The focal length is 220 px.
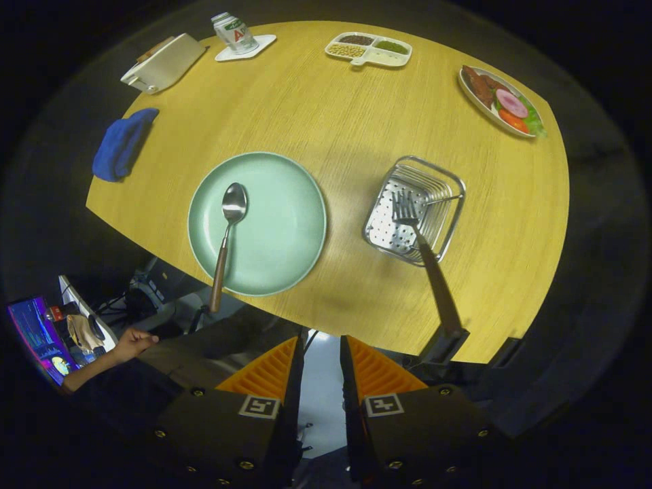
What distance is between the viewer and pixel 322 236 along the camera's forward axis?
273 millimetres

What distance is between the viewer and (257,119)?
0.291 m

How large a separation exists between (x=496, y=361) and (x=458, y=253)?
268 mm

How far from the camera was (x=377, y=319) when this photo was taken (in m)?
0.287

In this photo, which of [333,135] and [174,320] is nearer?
[333,135]

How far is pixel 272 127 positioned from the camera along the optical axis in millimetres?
289

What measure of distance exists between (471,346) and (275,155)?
444 millimetres

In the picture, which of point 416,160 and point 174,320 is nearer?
point 416,160

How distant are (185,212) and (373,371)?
1.197 feet

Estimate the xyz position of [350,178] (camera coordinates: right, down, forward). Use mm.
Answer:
(32, -99, 280)

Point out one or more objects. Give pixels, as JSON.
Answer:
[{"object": "lit screen", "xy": [39, 333]}]

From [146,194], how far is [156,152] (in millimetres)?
102

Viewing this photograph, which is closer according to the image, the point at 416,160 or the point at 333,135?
the point at 416,160

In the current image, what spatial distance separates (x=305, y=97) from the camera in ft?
0.916

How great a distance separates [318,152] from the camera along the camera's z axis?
0.930ft

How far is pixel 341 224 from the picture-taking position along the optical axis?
286 millimetres

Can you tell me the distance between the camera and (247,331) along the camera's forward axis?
54.6cm

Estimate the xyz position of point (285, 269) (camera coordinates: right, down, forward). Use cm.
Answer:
(-5.3, 3.7, 28.6)
